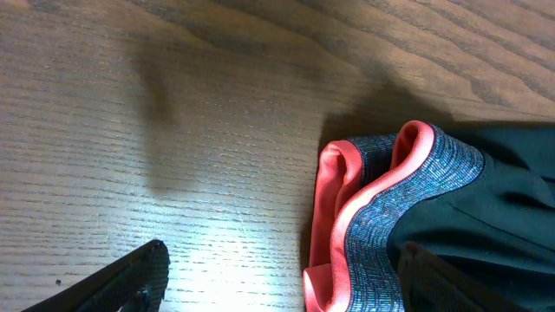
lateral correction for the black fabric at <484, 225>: Right
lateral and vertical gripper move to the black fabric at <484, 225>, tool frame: Right 14.2 centimetres / down 5.5 centimetres
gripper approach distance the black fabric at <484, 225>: 8.1 centimetres
